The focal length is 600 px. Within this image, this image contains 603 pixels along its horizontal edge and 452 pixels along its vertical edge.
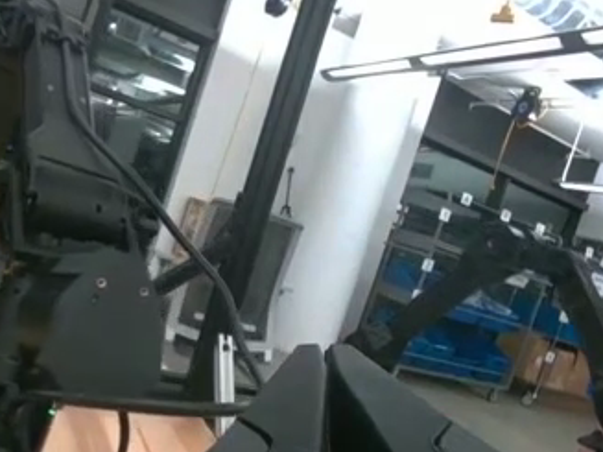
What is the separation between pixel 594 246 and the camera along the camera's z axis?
5.004 metres

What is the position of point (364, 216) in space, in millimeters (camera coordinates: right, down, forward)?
(423, -57, 4096)

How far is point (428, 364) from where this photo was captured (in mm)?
4620

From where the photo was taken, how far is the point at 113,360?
29.2cm

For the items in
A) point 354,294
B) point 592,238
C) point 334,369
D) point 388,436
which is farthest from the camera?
point 592,238

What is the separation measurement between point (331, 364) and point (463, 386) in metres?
4.908

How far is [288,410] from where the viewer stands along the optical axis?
76 mm

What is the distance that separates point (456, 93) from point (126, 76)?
8.538ft

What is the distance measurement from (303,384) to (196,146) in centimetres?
450.1

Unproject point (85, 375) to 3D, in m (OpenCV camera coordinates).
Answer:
(-0.104, 0.072, 0.280)

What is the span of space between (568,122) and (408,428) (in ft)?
17.642

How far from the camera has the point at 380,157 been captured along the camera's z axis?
4106 mm

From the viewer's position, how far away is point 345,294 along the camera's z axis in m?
4.097

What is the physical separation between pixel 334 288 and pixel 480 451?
13.301 feet

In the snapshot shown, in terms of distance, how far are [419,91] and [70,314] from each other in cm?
403.8

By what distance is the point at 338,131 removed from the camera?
4.151 m

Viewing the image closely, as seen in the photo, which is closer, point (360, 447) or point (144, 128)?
point (360, 447)

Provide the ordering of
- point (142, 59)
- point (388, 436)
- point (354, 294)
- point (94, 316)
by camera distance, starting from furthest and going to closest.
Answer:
point (142, 59) → point (354, 294) → point (94, 316) → point (388, 436)

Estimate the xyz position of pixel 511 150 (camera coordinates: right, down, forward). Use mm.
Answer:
(1730, -616, 5021)

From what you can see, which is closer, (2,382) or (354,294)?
(2,382)

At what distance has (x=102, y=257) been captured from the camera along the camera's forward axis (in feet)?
0.984

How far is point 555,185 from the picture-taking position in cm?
508.2

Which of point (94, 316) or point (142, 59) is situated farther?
point (142, 59)
